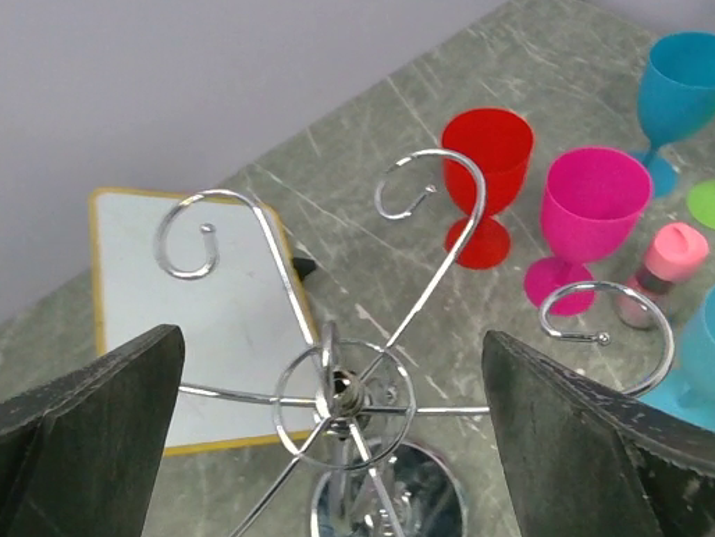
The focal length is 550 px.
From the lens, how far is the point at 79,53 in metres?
0.514

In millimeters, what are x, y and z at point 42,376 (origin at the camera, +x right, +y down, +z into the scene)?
(-359, 123, 601)

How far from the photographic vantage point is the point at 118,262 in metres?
0.514

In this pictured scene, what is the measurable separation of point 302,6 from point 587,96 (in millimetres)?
397

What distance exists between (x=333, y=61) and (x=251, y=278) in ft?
1.099

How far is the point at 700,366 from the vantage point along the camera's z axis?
405mm

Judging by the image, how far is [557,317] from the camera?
573mm

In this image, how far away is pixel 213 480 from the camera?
52.0 centimetres

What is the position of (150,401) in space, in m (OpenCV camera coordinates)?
(-0.048, 0.031, 0.123)

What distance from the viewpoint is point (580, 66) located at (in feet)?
2.556

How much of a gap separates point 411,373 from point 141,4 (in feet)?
1.484

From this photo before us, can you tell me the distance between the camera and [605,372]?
53.8 cm

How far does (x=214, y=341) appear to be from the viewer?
1.660ft

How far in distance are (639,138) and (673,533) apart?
0.730 m

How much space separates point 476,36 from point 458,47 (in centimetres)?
3.7

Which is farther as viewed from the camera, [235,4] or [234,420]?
[235,4]

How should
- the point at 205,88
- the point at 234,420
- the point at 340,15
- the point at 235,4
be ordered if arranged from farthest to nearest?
the point at 340,15, the point at 205,88, the point at 235,4, the point at 234,420

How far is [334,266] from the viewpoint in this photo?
640mm

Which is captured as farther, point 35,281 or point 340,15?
point 340,15

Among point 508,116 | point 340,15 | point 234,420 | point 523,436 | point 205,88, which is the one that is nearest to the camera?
point 523,436

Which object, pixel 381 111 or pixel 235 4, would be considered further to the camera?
pixel 381 111

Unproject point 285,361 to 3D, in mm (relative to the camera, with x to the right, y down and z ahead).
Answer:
(-70, 90, 527)

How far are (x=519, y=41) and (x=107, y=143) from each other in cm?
60.4
